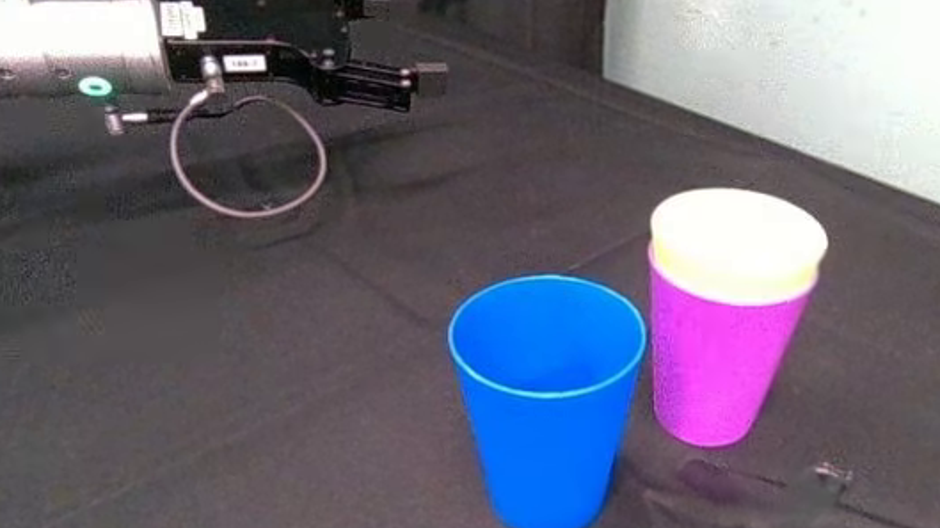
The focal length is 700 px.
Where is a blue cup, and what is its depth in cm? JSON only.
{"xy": [546, 400], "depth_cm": 20.2}
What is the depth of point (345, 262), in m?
0.406
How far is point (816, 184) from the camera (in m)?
0.500
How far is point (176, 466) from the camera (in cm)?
28.2
